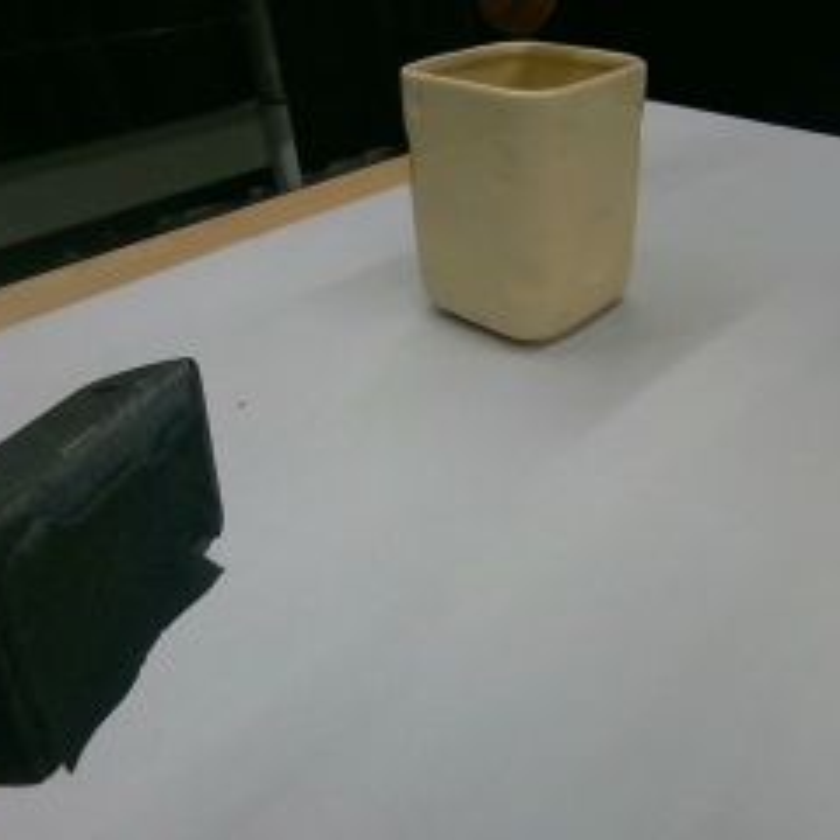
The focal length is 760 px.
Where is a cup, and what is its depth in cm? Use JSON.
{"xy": [526, 194], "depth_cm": 29.7}
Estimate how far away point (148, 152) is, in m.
1.593
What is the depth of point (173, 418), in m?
0.075
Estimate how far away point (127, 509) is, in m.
0.069
